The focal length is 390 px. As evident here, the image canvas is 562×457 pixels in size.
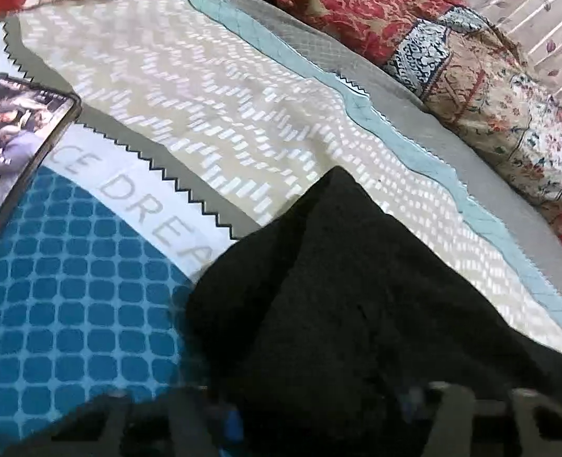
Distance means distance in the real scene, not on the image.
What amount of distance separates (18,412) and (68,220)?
0.279 feet

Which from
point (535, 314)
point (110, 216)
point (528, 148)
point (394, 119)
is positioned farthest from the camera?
point (528, 148)

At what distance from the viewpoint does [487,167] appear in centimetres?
59.1

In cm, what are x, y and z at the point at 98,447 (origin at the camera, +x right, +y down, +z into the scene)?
(-3.8, 4.2, 6.2)

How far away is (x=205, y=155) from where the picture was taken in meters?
0.228

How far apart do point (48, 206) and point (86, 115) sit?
0.264ft

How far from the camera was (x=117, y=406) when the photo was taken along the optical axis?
0.269 ft

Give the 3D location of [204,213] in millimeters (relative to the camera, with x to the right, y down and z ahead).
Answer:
(-38, -8, 194)

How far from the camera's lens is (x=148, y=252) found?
16.0 cm

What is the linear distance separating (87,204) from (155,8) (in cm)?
32.2

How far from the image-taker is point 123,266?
0.489 feet

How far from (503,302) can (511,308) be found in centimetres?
1.5

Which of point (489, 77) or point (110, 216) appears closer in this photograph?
point (110, 216)

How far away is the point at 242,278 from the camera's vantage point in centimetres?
15.3

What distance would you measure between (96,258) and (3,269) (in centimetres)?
4.0

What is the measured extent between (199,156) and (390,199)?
0.533ft

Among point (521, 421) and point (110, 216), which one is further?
point (110, 216)

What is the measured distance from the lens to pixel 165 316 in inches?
5.60

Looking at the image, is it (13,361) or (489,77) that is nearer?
(13,361)

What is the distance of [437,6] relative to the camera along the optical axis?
2.442 ft

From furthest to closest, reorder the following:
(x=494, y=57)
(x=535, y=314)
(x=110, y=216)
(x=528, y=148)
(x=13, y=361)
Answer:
(x=494, y=57) → (x=528, y=148) → (x=535, y=314) → (x=110, y=216) → (x=13, y=361)

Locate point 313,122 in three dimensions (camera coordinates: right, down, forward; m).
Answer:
(0.025, -0.088, 0.311)

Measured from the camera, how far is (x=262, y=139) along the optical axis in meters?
0.275
